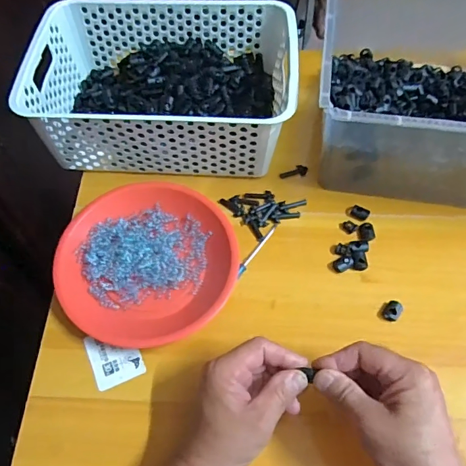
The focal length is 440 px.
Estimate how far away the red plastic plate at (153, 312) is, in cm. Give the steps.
Edges: (52, 263), (240, 262)
True size ≈ 20.6 cm
Apparent size = sqrt((240 - 52)^2 + (263 - 262)^2) = 188 px
Distance = focal length * true size / apparent size = 440 * 20.6 / 188 = 48.2 cm
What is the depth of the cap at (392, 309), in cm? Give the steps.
Edges: (381, 311), (403, 311)
True size ≈ 2.3 cm
Apparent size = 403 - 381 = 22 px
Distance = focal length * true size / apparent size = 440 * 2.3 / 22 = 46.0 cm
